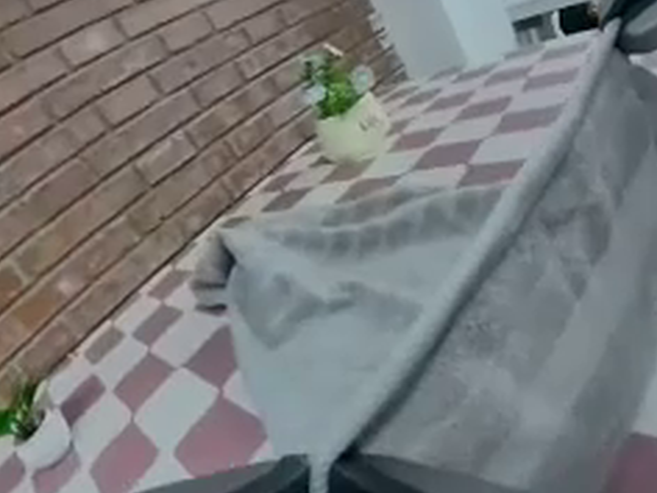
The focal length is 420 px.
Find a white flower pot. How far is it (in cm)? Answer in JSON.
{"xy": [352, 137], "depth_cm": 66.2}
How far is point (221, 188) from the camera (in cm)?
79.8
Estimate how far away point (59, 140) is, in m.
0.604
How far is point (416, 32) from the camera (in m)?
1.089
